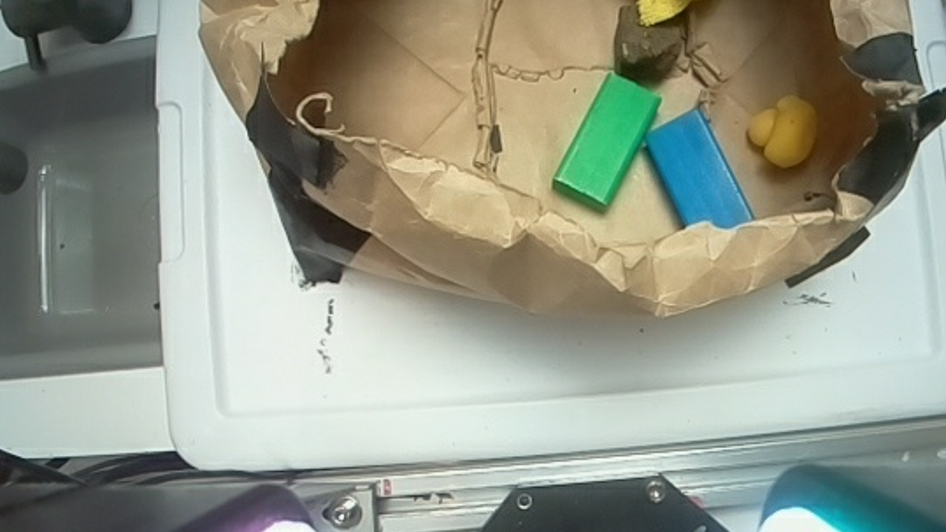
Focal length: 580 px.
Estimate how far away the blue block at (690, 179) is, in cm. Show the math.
Physical size ≈ 3.0 cm
Endpoints: (667, 191), (725, 163)
Size in pixels = √((725 − 667)² + (191 − 163)²) = 64 px
Depth = focal length × physical size ÷ size in pixels = 580 × 3.0 ÷ 64 = 27.2 cm
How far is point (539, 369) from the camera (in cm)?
28.5
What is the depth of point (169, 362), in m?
0.290
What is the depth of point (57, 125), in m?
0.303
